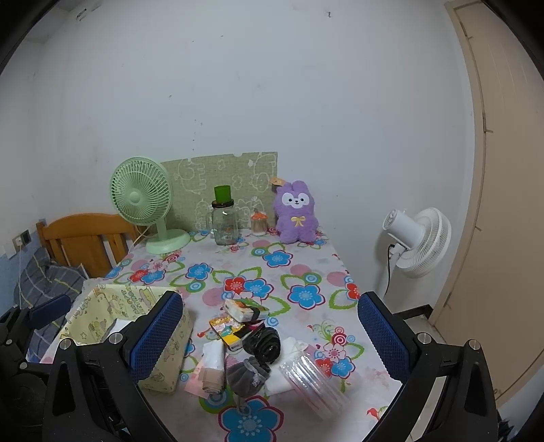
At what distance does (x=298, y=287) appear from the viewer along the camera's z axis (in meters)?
0.465

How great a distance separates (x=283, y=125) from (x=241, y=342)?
66.6 centimetres

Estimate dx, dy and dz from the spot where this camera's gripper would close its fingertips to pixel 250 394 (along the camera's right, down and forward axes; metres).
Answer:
(-0.028, 0.180, 0.089)

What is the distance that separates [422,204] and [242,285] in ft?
2.893

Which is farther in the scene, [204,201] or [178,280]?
[204,201]

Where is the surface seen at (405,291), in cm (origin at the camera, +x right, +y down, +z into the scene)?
(79.3, 34.6, 101.6)

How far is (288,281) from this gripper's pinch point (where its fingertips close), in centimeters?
37.4

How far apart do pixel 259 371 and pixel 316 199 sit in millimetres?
652

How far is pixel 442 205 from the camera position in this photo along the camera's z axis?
79.5 cm

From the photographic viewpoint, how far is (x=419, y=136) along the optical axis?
0.668 m

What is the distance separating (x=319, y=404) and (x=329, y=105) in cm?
82.3

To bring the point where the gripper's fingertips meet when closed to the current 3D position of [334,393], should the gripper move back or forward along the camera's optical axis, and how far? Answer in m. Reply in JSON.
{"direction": "forward", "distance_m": 0.073}

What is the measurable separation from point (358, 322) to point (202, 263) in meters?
0.436

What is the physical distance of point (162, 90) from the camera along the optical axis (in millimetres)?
575

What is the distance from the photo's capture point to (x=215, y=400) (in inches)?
8.69

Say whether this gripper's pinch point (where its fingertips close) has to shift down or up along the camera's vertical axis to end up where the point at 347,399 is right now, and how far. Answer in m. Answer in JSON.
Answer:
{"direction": "down", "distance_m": 0.181}

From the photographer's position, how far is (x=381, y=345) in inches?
3.12

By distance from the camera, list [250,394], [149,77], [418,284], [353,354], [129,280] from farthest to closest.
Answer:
[418,284] → [149,77] → [129,280] → [353,354] → [250,394]

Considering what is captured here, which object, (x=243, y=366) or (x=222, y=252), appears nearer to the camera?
(x=243, y=366)

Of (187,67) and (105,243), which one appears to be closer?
(187,67)

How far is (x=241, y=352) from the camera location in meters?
0.307

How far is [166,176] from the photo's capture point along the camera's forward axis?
528 millimetres

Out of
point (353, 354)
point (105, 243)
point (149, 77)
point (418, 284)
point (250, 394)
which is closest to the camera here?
point (250, 394)

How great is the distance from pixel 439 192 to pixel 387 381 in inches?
37.37

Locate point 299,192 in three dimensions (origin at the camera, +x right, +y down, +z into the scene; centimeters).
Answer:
(9.9, -13.8, 70.4)

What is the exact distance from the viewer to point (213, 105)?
62.2 cm

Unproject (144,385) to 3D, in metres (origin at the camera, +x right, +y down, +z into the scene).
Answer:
(-0.188, 0.228, 0.207)
